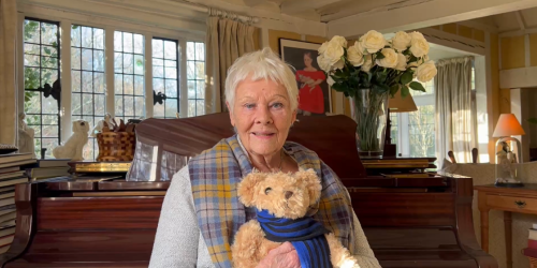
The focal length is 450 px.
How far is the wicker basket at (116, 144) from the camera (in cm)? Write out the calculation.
Opposite edges: (97, 144), (135, 144)
Actual size ≈ 16.0 cm
Size in the image = 135 - 97 = 38 px
Depth = focal length · actual size / size in the image = 450 · 16.0 / 38 = 189.5 cm
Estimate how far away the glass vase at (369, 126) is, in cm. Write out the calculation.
Opposite edges: (369, 88), (369, 155)
Actual size ≈ 30.5 cm
Size in the image = 155 - 88 = 67 px
Depth = focal length · actual size / size in the image = 450 · 30.5 / 67 = 204.9 cm
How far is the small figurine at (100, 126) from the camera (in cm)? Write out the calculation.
Opposite edges: (92, 136), (112, 117)
Actual size ≈ 12.5 cm
Size in the image = √((112 - 92)² + (136 - 117)²) = 28 px
Depth = focal length · actual size / size in the image = 450 · 12.5 / 28 = 200.9 cm
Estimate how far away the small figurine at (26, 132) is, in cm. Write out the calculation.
Opposite edges: (23, 112), (25, 152)
Actual size ≈ 29.9 cm
Size in the image = √((25 - 23)² + (152 - 112)²) = 40 px
Depth = focal length · actual size / size in the image = 450 · 29.9 / 40 = 336.4 cm
